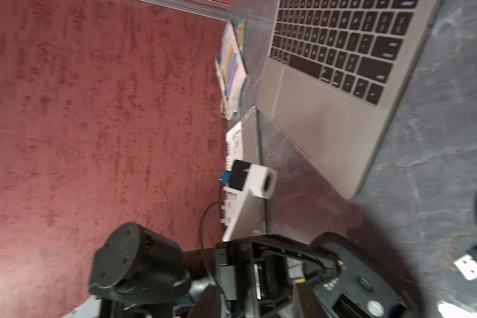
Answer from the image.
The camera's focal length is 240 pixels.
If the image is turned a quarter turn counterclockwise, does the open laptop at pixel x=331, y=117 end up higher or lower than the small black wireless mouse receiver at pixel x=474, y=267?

Lower.

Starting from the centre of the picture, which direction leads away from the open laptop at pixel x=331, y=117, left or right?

Left.

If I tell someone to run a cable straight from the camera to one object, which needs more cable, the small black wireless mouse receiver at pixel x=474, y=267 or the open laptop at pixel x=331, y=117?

The open laptop.

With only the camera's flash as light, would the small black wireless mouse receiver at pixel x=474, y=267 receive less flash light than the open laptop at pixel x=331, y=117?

No.

